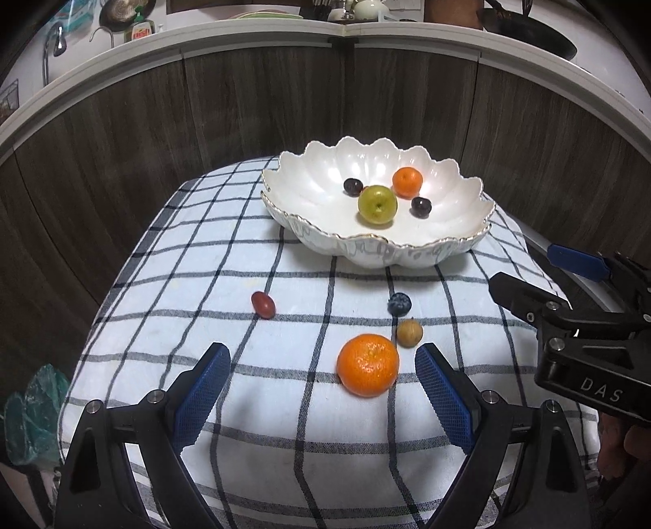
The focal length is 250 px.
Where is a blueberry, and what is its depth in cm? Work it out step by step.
Location: (400, 303)
Edge pixels: (395, 317), (403, 293)
Size in pixels = sqrt((403 - 395)**2 + (317 - 293)**2) = 25 px
Actual size ~ 2.3 cm
Distance = focal length * actual size / size in pixels = 250 * 2.3 / 25 = 23.0 cm
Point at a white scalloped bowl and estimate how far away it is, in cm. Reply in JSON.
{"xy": [313, 191], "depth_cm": 34.6}
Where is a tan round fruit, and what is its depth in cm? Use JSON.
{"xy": [409, 333], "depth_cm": 18.5}
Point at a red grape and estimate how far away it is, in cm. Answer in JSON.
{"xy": [263, 305], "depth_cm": 21.3}
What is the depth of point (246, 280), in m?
0.249
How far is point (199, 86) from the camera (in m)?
0.354
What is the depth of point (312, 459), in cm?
13.4
